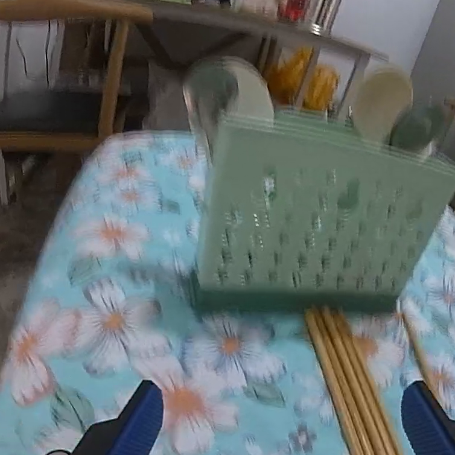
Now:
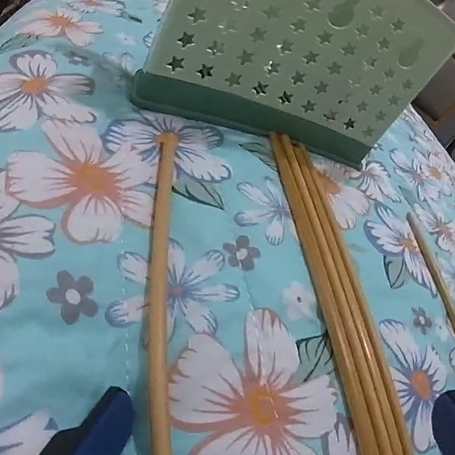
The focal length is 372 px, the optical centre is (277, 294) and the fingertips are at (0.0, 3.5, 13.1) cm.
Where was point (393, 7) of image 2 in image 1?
[390, 178]
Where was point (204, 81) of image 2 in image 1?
[248, 286]
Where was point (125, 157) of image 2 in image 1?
[202, 374]
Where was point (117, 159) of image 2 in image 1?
[196, 377]
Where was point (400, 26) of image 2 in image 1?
[401, 192]
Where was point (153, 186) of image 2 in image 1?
[229, 394]
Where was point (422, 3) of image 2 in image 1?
[415, 168]
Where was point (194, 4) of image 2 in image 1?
[223, 226]
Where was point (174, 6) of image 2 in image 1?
[208, 225]
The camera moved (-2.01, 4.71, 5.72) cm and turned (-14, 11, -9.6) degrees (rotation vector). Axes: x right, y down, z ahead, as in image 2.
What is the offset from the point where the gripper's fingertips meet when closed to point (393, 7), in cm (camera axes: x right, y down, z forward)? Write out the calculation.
Same point in image 1: (390, 178)
Lens distortion: too large to triangulate
Estimated depth: about 16.4 cm
Right of the camera: about 6.9 cm
Down from the camera: about -17.1 cm
From the fingertips = (right, down, depth) - fingertips = (6.9, -17.1, 16.4) - (0.0, 3.5, 13.1) = (6.9, -20.6, 3.3) cm
Between the fingers? no
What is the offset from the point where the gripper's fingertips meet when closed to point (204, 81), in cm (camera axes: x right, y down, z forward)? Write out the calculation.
Same point in image 1: (248, 286)
Lens distortion: too large to triangulate
Estimated depth: about 18.9 cm
Right of the camera: about -4.3 cm
Down from the camera: about -12.5 cm
From the fingertips = (right, down, depth) - fingertips = (-4.3, -12.5, 18.9) - (0.0, 3.5, 13.1) = (-4.3, -16.0, 5.8) cm
Between the fingers? no
